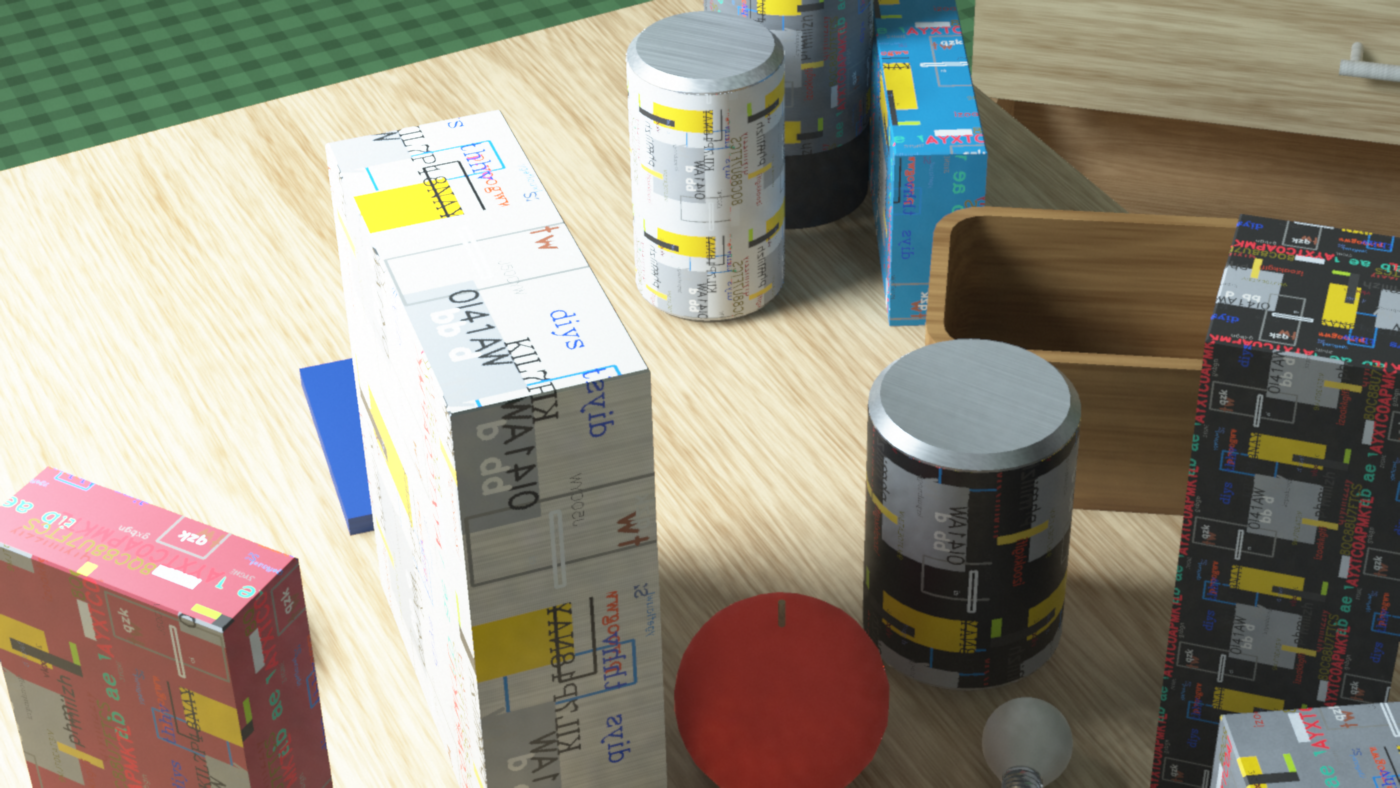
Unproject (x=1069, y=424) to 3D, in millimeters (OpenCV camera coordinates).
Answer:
(127, 10, 867)

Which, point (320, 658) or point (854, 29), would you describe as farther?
point (854, 29)

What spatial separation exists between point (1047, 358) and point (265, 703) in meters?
0.360

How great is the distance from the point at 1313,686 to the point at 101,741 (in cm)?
38.5

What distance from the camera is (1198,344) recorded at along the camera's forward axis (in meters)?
1.065

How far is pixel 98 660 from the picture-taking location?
738 millimetres

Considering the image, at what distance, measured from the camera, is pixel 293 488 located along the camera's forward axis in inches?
40.13

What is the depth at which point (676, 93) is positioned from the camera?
103.4 cm

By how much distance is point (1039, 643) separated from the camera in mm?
912

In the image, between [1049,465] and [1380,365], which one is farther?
[1049,465]

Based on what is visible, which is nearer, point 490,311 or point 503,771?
point 490,311

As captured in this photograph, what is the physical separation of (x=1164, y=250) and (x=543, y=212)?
0.330 m

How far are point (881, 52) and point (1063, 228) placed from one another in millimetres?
132

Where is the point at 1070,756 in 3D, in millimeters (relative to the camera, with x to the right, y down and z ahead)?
(128, 125, 870)

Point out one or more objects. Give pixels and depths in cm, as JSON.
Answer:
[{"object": "box", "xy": [503, 460], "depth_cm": 74.6}]

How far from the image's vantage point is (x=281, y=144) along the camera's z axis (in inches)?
48.52

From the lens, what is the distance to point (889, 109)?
1.075 meters

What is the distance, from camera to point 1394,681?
3.011 feet
